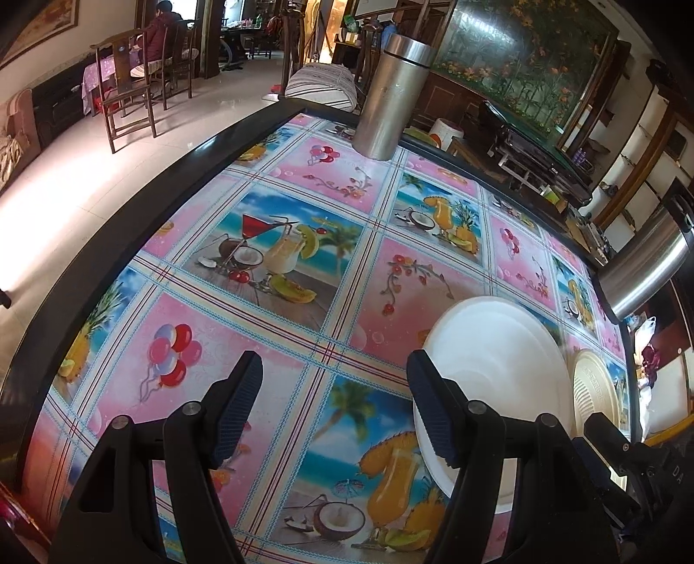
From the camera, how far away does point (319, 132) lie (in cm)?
35.9

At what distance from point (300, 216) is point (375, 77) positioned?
0.713 ft

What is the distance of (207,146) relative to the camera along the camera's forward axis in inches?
11.32

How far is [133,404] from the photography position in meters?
0.128

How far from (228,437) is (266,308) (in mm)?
125

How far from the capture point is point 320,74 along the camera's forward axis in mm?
1104

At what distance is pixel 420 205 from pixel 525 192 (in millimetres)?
1517

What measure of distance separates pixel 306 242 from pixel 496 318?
0.170 m

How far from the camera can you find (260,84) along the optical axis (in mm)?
2559

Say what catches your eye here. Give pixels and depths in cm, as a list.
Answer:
- patterned tablecloth (303, 269): 21.6 cm

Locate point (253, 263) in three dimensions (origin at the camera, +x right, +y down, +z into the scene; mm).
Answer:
(-64, -17, 209)

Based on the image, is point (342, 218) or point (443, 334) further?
point (342, 218)

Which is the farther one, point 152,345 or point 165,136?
point 165,136

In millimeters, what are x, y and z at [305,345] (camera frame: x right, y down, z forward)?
(-19, 42, 181)

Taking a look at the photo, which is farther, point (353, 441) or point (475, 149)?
point (475, 149)

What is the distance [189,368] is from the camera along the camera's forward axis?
152 mm

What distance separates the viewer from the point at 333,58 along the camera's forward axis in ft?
7.108

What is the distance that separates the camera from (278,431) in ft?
0.477
